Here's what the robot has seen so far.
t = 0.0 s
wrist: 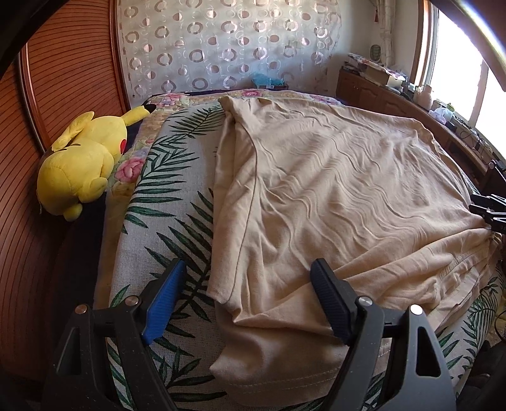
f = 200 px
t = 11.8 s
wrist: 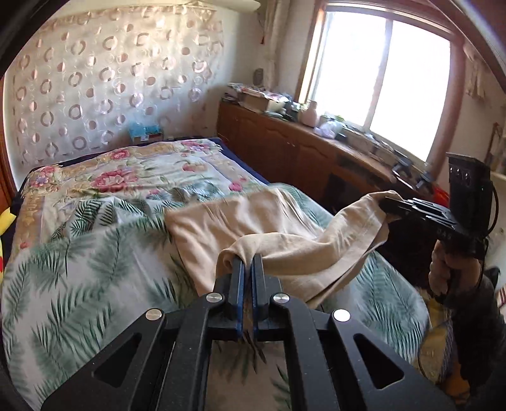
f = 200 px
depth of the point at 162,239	26.9 centimetres
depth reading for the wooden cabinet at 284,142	147.4 centimetres
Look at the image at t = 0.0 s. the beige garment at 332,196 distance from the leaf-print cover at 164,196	14.6 centimetres
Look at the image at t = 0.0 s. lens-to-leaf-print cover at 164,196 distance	16.1 centimetres
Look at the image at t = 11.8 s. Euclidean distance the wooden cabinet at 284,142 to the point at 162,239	141.1 centimetres
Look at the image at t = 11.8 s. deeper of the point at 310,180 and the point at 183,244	the point at 310,180
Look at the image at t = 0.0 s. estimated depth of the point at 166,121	26.5 centimetres
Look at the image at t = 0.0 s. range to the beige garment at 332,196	15.8 centimetres
